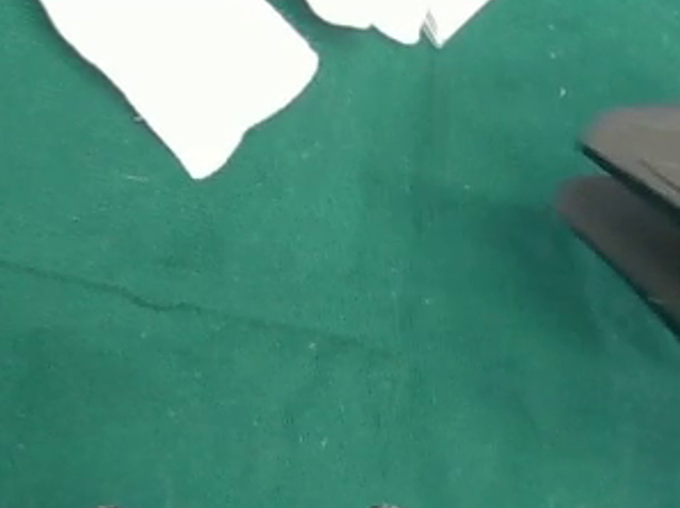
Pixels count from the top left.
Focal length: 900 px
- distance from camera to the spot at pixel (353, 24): 25.9 centimetres
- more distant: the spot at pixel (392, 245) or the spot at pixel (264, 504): The spot at pixel (392, 245)
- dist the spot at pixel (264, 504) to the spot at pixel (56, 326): 6.8 centimetres
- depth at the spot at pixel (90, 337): 20.2 centimetres
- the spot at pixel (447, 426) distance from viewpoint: 25.3 centimetres
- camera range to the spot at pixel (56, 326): 19.8 centimetres
